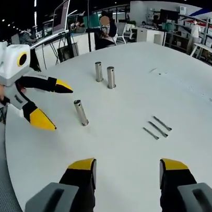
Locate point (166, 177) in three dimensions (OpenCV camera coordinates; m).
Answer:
(0.045, 0.056, 0.064)

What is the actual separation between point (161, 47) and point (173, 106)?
750mm

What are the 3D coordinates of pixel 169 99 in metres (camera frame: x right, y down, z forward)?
(0.178, -0.022, 0.275)

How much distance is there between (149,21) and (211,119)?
5.900 metres

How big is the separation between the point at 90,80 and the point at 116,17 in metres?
6.193

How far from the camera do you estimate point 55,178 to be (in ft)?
0.500

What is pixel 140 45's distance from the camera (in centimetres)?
77.1

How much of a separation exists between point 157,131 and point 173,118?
0.198 feet

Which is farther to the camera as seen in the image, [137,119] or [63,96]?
[63,96]

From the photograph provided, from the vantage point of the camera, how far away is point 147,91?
30.4cm

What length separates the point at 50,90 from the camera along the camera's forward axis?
23.0 cm

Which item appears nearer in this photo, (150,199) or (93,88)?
(150,199)

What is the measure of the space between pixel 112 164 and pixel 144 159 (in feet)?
0.185

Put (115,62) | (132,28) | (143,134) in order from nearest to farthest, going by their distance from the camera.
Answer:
(143,134)
(115,62)
(132,28)

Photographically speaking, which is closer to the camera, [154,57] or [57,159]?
[57,159]

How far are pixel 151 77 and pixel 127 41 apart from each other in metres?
3.628

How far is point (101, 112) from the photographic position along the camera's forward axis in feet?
0.849

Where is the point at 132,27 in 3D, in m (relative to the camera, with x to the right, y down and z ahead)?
(0.774, -2.689, 2.982)

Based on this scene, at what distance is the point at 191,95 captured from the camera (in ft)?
0.918

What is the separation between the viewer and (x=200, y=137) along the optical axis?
17.3 centimetres

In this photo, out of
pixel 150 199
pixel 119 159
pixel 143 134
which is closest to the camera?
pixel 150 199

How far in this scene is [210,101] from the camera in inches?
9.92

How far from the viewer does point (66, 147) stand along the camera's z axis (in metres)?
0.200
